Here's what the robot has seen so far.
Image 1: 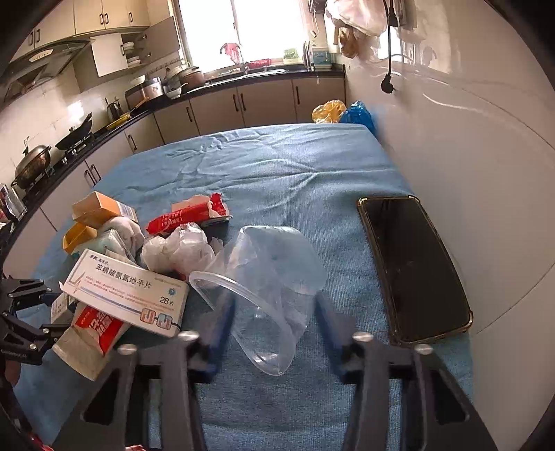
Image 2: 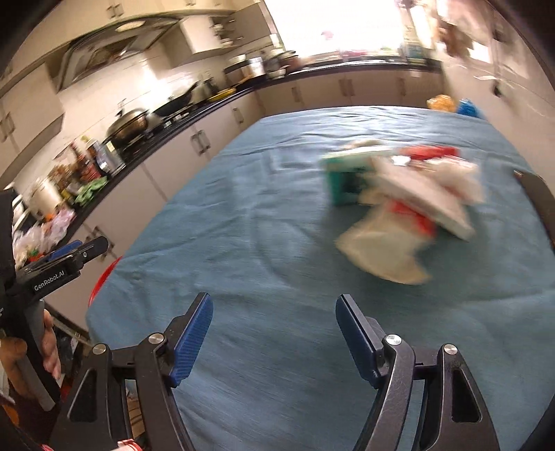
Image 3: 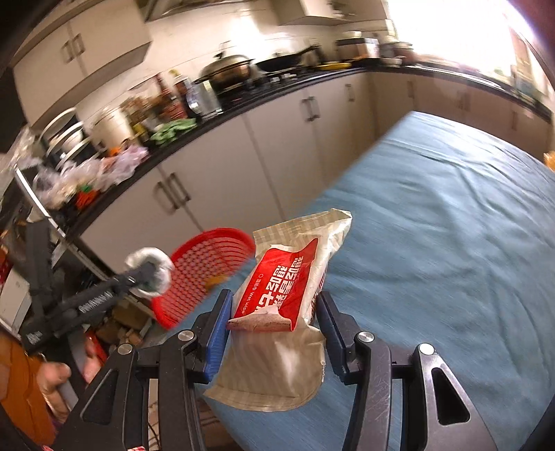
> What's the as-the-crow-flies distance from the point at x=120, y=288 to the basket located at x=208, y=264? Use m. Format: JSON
{"value_m": 0.281}
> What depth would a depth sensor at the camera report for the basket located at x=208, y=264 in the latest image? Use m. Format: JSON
{"value_m": 0.426}
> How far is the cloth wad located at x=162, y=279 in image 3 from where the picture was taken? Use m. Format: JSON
{"value_m": 0.222}
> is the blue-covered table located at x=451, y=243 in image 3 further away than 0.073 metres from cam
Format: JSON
{"value": true}
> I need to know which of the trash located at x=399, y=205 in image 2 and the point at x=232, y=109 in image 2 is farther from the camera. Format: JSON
{"value": "point at x=232, y=109 in image 2"}
